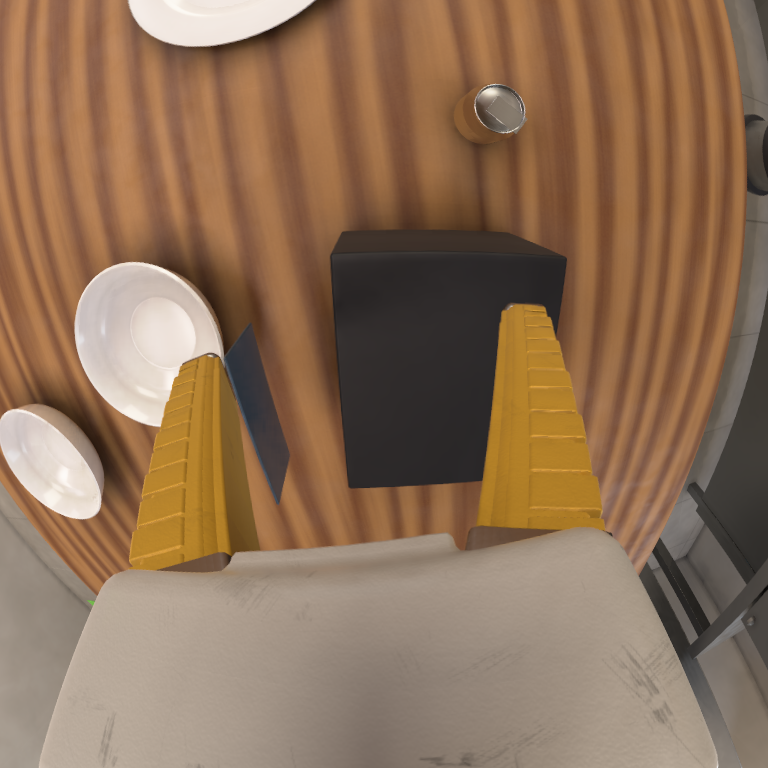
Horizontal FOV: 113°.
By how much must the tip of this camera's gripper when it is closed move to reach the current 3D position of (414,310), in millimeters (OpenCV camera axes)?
(26, -27, 37)

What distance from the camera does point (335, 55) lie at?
0.208m

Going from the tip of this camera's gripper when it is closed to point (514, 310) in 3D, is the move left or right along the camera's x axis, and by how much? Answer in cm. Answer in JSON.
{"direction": "right", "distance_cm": 6.2}

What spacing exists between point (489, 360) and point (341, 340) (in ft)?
0.281

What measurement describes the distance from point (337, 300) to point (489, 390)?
10.5cm

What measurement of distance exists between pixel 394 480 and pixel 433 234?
0.170 metres

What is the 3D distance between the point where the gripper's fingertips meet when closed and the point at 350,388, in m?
0.061

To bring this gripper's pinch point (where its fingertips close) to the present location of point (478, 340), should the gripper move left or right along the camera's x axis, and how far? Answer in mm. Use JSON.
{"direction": "right", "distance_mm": 63}

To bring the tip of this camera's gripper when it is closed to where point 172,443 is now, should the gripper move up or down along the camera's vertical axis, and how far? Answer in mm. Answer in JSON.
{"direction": "down", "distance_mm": 30}

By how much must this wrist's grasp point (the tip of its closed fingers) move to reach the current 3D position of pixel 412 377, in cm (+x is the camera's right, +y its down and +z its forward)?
(2.6, 0.9, 5.7)

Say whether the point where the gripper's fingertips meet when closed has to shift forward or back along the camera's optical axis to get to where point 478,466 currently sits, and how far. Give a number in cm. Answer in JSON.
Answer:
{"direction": "forward", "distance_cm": 9.3}

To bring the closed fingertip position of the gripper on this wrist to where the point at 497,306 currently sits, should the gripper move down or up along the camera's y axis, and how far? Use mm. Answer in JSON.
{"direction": "up", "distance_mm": 30}

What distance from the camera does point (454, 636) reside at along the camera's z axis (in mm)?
37

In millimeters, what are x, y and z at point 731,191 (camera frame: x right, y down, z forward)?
(354, -196, 249)

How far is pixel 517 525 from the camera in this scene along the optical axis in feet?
0.203

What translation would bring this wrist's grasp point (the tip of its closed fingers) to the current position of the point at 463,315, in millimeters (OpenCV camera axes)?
(53, -25, 40)

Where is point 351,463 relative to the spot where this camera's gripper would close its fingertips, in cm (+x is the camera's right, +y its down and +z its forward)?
(-1.2, 6.5, 8.6)

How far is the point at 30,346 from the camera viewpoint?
29.8 cm

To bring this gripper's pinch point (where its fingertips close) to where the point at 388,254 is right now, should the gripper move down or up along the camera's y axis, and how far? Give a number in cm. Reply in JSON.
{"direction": "up", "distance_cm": 5.3}

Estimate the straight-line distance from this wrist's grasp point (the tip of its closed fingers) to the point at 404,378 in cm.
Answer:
6.2
